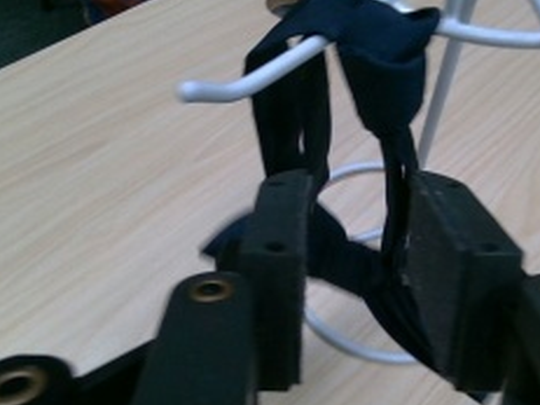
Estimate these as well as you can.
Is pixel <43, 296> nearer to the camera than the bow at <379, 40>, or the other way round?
the bow at <379, 40>

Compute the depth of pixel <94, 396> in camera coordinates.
2.7 in

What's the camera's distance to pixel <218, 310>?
2.8 in

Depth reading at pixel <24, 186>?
13.6 in

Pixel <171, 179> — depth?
13.6 in

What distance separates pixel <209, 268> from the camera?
12.1 in

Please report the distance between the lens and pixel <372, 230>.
12.4 in

